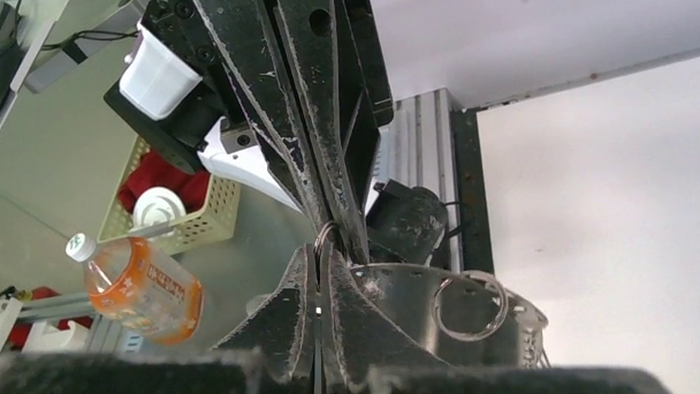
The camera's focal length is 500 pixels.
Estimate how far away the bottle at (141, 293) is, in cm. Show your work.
Physical size ≈ 9.9 cm
Edges: (121, 323), (168, 255)
Apparent size = √((168 - 121)² + (323 - 255)²) = 83 px
Depth = focal length × physical size / apparent size = 500 × 9.9 / 83 = 59.6 cm
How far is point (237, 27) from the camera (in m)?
0.16
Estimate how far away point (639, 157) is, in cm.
54.6
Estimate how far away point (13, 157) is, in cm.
134.4
